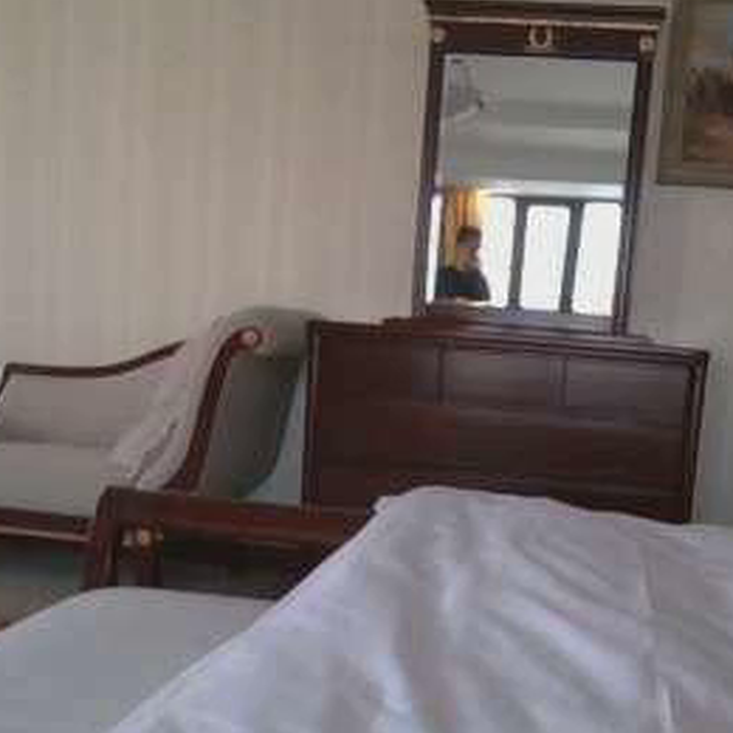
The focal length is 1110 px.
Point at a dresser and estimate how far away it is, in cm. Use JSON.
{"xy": [415, 404], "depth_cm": 326.7}
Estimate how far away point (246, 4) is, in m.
3.611
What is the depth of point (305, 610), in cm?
110.0
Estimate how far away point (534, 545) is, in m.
1.403
